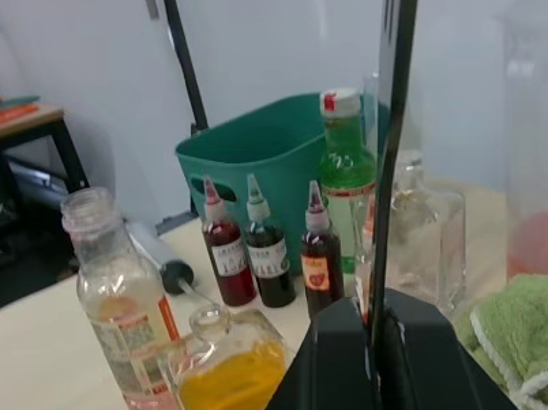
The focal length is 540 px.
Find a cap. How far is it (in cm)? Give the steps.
Pixel: (338, 104)
Opposite edges: (320, 105), (359, 100)
Span in the image = √((359 - 320)² + (105 - 100)²) = 39 px
True span ≈ 3.8 cm
Depth = focal length · true span / span in the image = 540 · 3.8 / 39 = 52.6 cm
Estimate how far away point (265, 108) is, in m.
0.710
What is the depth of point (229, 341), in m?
0.386
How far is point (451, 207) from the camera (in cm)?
47.3
